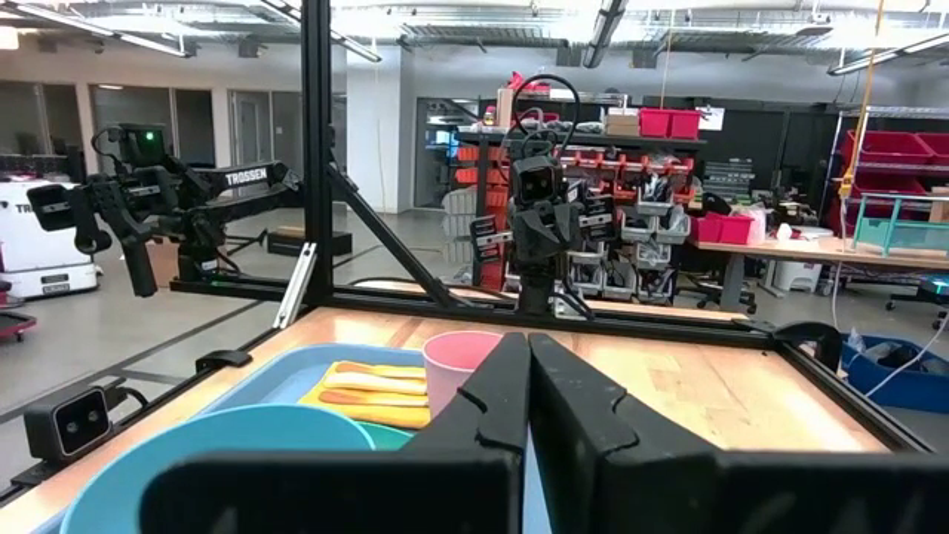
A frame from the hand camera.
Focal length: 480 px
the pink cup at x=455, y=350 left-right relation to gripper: left
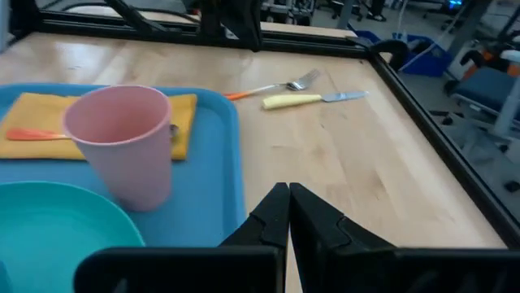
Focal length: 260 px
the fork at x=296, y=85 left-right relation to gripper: right
